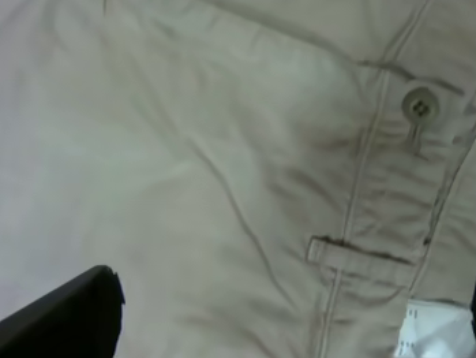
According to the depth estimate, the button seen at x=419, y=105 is 22.5 cm from the camera.
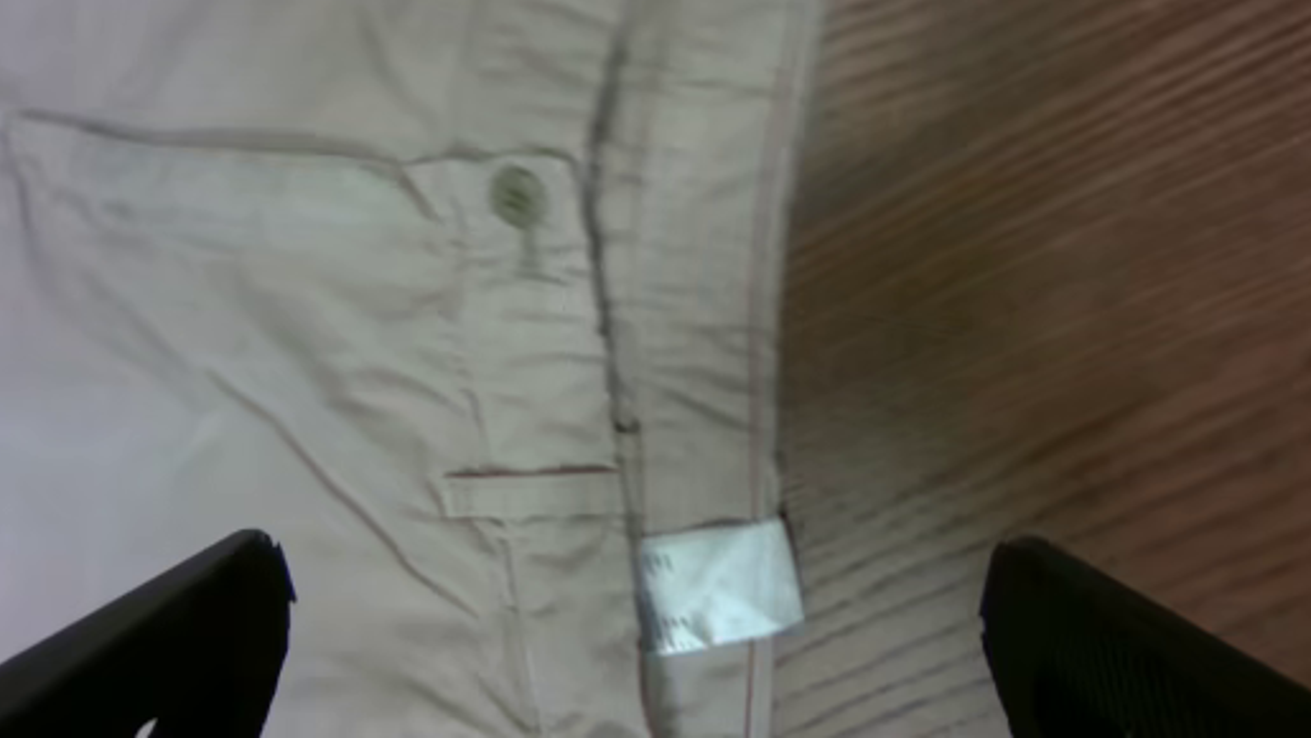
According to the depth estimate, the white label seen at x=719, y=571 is 25.0 cm from the camera.
